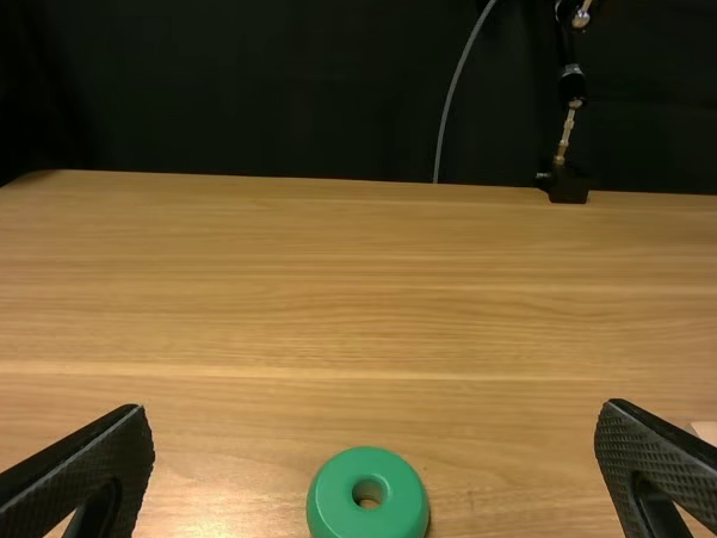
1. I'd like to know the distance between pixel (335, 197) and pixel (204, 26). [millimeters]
Roughly 287 mm in a straight line.
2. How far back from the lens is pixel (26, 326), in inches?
13.3 in, roughly.
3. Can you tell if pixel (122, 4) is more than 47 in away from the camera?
No
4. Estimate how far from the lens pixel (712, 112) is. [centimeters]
Pixel (712, 112) sits about 67.7 cm away.
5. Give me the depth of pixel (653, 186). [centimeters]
73.8 cm.
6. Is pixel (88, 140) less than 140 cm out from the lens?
Yes
